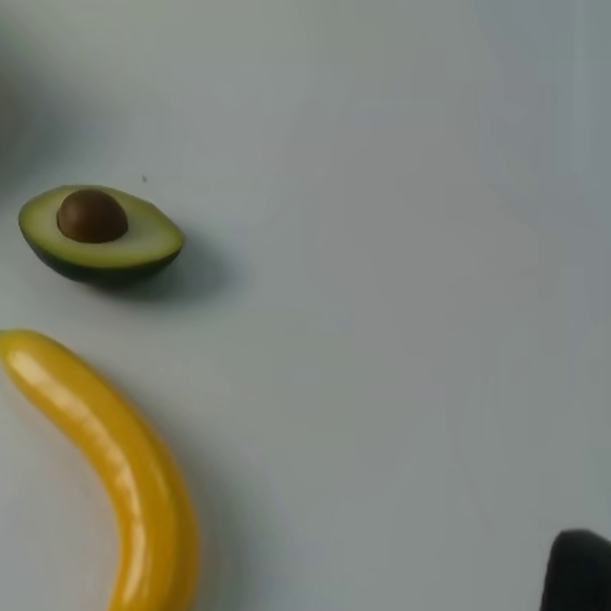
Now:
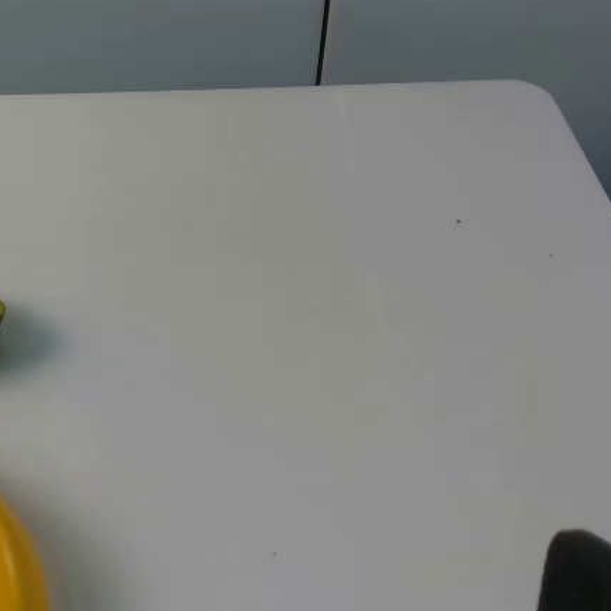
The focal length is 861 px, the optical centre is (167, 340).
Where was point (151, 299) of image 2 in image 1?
[333, 238]
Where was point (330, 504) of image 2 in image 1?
[493, 493]
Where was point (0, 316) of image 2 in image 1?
[179, 248]
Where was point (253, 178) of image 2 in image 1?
[464, 102]
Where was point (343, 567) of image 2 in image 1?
[496, 562]
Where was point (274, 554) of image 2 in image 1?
[427, 536]
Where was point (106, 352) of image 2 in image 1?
[281, 293]
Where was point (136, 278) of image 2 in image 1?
[321, 213]
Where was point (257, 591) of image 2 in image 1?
[404, 572]
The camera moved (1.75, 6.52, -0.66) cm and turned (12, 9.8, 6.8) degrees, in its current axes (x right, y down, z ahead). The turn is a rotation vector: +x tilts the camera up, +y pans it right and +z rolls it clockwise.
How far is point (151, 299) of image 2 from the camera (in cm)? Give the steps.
Match in image 1: (333, 238)
Lens distortion: small
With the camera's turn undone = (333, 238) rotated by (-12, -9.8, -6.8) degrees = (181, 409)
Shift in y = 409 - 299 = 110 px
Pixels from centre = 409 - 340 = 69 px
Depth = (focal length × move down - pixels from centre × move ahead) / shift = (861 × 6.52 - 69 × (-0.66)) / 110 = (5613.72 - (-45.54)) / 110 = 5659.26 / 110 = 51.4 cm
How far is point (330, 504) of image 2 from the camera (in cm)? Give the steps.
Match in image 1: (493, 493)
Lens distortion: small
With the camera's turn undone = (493, 493) rotated by (-12, -9.8, -6.8) degrees = (373, 643)
Shift in y = 643 - 504 = 139 px
Pixels from centre = 643 - 340 = 303 px
Depth = (focal length × move down - pixels from centre × move ahead) / shift = (861 × 6.52 - 303 × (-0.66)) / 139 = (5613.72 - (-199.98)) / 139 = 5813.7 / 139 = 41.8 cm
